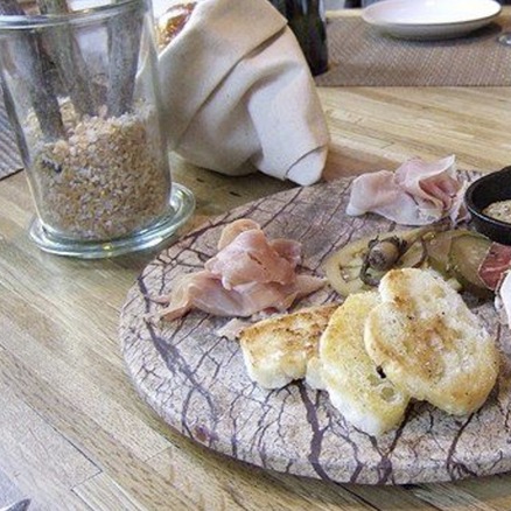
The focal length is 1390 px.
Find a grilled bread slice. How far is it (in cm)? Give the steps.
Position in the image: (431, 342)
Edges: (382, 280), (482, 404)
Size in the image = sqrt((482 - 382)^2 + (404 - 280)^2) = 159 px
Actual size ≈ 7.7 cm
Depth = focal length * actual size / size in the image = 1390 * 7.7 / 159 = 67.3 cm
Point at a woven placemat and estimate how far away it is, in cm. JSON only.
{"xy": [421, 57], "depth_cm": 127.1}
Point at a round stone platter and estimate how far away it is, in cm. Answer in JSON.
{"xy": [427, 436], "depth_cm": 66.0}
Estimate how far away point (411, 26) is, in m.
1.299
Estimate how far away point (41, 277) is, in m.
0.869
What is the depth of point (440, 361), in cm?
66.6
